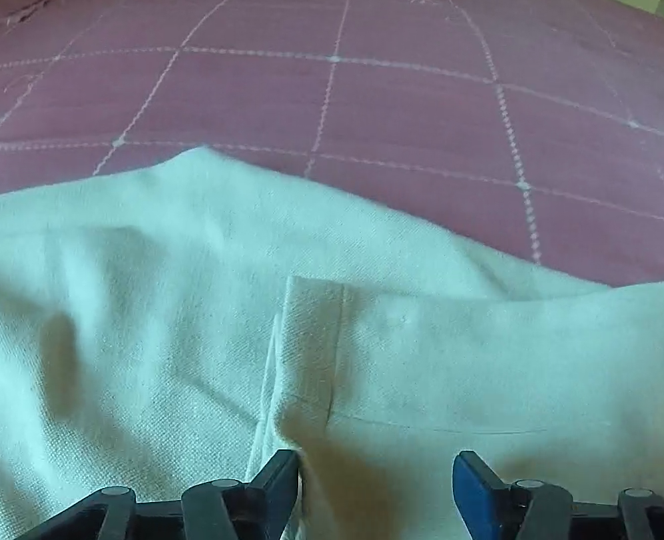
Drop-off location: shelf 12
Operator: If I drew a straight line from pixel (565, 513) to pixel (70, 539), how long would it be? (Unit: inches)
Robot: 3.8
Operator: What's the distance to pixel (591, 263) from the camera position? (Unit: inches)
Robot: 11.8
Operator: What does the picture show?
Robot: A pale, partly folded piece of cloth lies on a purplish surface with a light grid pattern, with two dark gripper fingers at the bottom edge.
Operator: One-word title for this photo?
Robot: Fabric
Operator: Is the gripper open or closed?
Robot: It is open
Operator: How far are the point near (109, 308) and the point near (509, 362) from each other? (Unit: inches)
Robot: 7.7
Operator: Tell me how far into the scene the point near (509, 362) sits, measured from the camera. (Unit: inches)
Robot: 8.8
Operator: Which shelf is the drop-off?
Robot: The drop-off is shelf 12.
